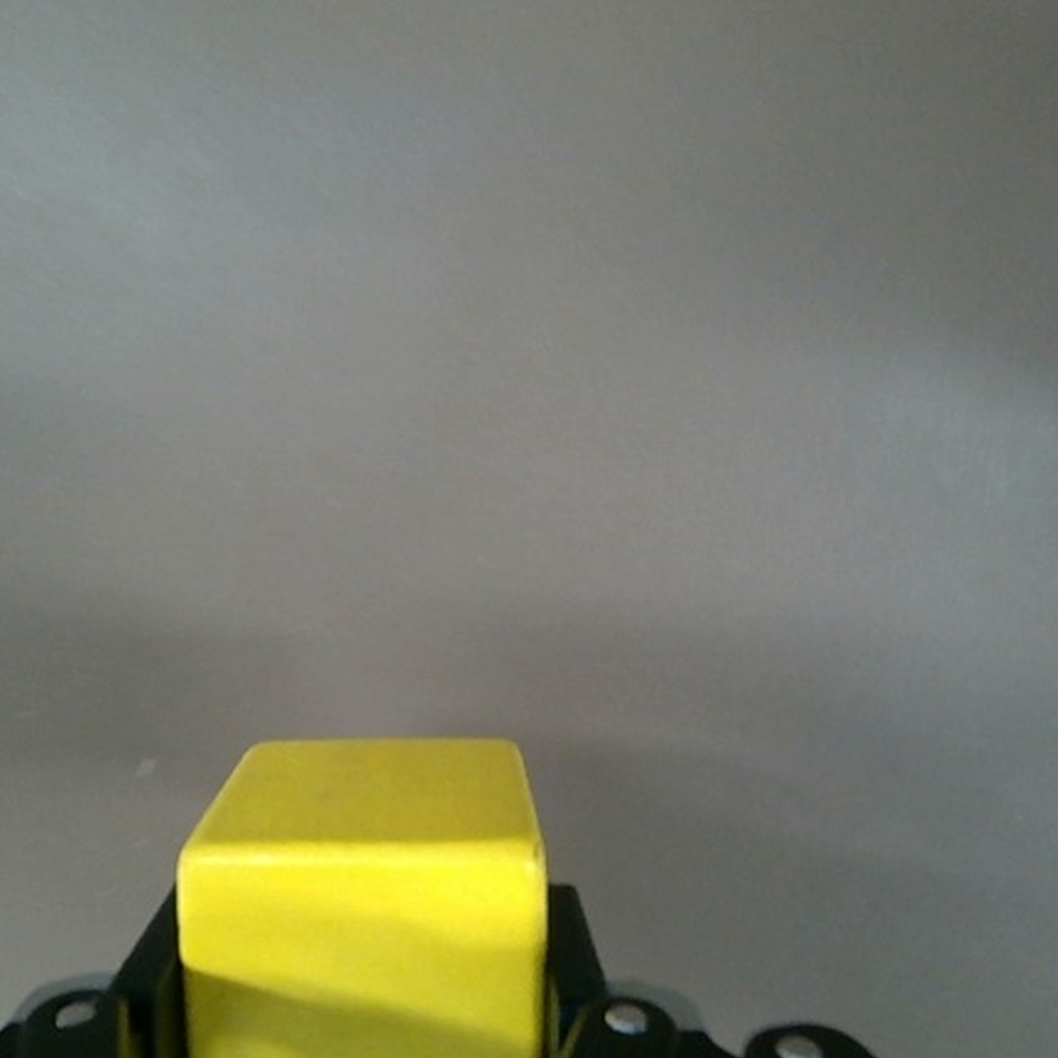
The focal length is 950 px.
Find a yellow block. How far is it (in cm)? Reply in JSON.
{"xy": [368, 941], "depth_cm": 13.3}
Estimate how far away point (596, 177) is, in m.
0.248
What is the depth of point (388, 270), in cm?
25.4
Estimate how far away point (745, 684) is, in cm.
27.2
